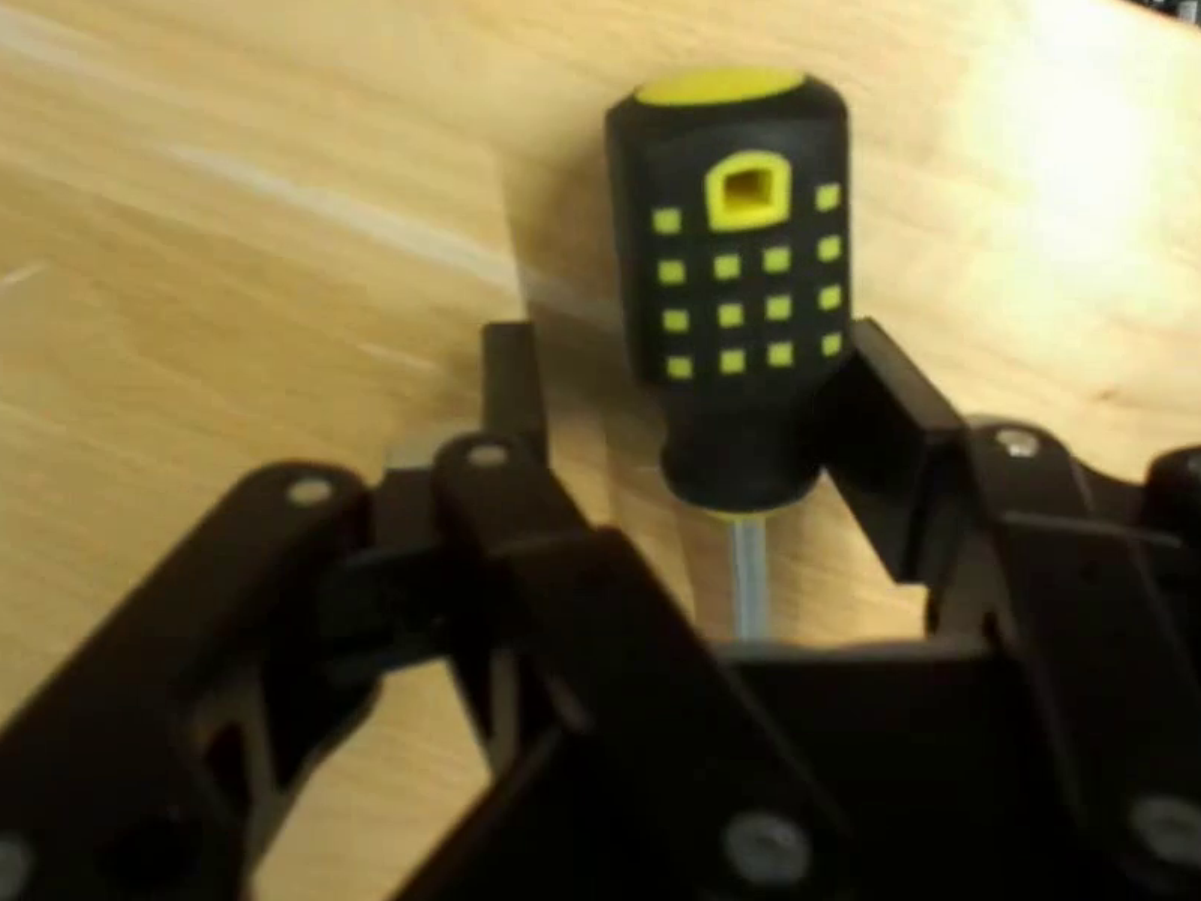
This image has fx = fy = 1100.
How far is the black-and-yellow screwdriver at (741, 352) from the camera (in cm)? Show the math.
Physical size ≈ 3.1 cm
Endpoints: (632, 363), (846, 342)
Apparent size = √((846 - 632)² + (363 - 342)²) = 215 px
Depth = focal length · physical size / apparent size = 1100 · 3.1 / 215 = 15.9 cm
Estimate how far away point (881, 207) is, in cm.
18.6
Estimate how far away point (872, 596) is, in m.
0.204
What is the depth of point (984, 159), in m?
0.184
